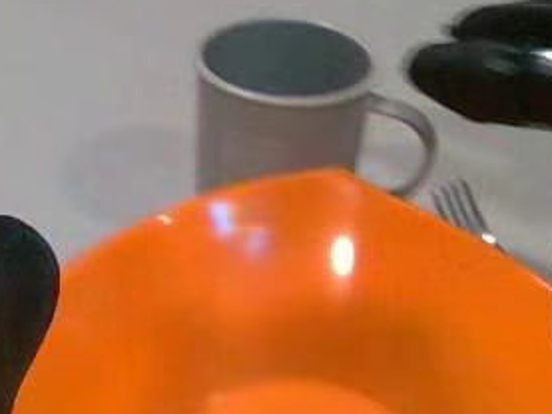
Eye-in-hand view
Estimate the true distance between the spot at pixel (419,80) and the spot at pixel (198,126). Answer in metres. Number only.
0.105
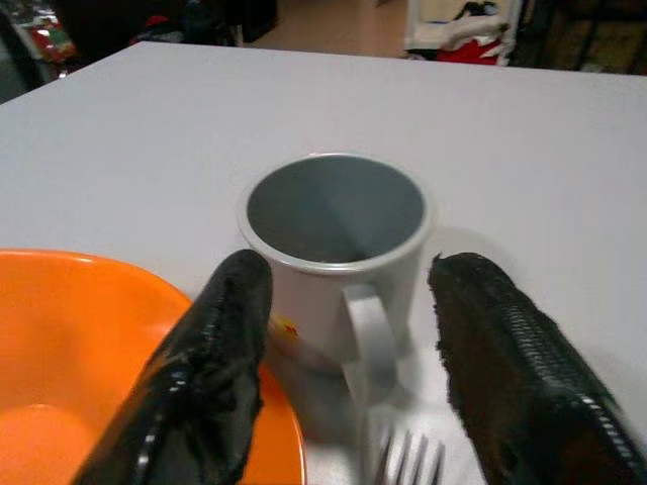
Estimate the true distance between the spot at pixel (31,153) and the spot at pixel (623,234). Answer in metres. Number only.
0.491
